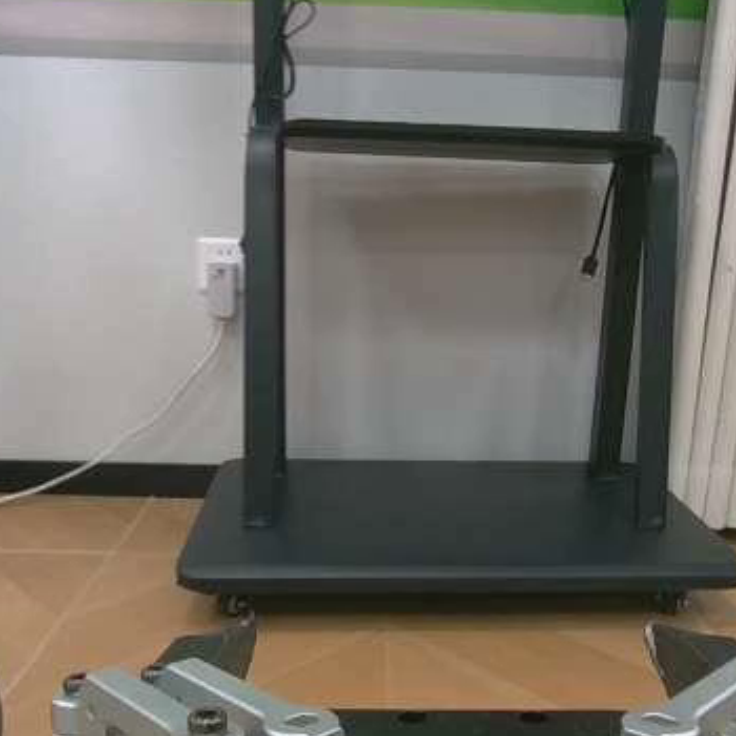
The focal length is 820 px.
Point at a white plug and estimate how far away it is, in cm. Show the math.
Position in the image: (219, 253)
Edge pixels: (220, 238), (220, 318)
Apparent span = 318 − 238 = 80 px
Physical span ≈ 12.5 cm
Depth = focal length × physical span / apparent span = 820 × 12.5 / 80 = 128.1 cm
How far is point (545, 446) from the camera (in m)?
1.394
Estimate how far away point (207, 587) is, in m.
0.938
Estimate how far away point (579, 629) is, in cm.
101.1
